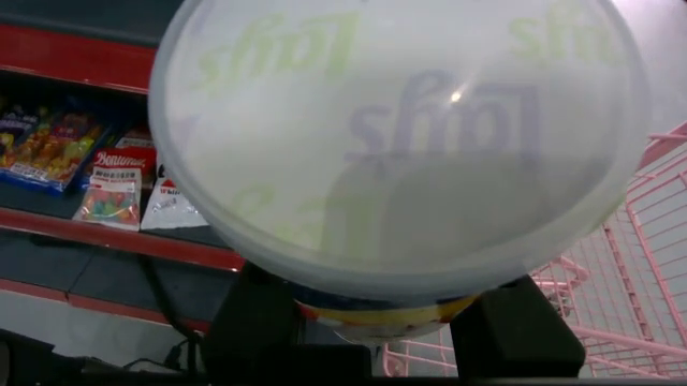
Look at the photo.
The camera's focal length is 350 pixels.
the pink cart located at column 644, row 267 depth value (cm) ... 62.1
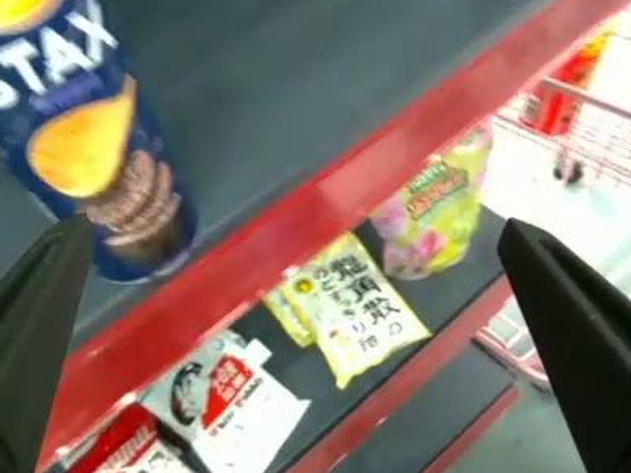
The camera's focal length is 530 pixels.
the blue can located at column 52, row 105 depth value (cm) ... 17.0
